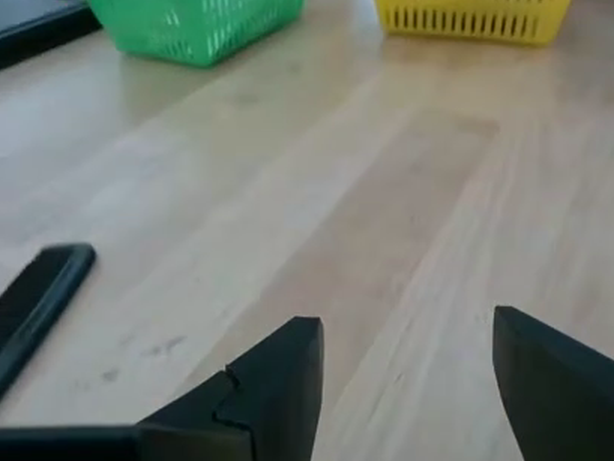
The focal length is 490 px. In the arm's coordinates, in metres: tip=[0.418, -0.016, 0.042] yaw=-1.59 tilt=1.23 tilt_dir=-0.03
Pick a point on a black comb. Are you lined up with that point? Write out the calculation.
Black comb: pixel (5, 332)
Where the gripper would land if lowered straight down: (392, 432)
Gap right in the image ≈ -0.133 m
Gap up in the image ≈ 0.036 m
Image right, in the arm's axes = (cos(yaw), sin(yaw)) = (cos(-1.59), sin(-1.59)) = (-0.019, -1.000)
Image up, in the arm's axes = (-sin(yaw), cos(yaw)) = (1.000, -0.019)
Move = gap right * image right + gap up * image up = -0.133 * (-0.019, -1.000) + 0.036 * (1.000, -0.019) = (0.039, 0.132) m
Target = tip + move = (0.418, -0.016) + (0.039, 0.132) = (0.457, 0.116) m
Distance to move = sqrt(0.039^2 + 0.132^2) = 0.138 m
Lined up (within 0.02 m)? 0.138 >= 0.02, so no
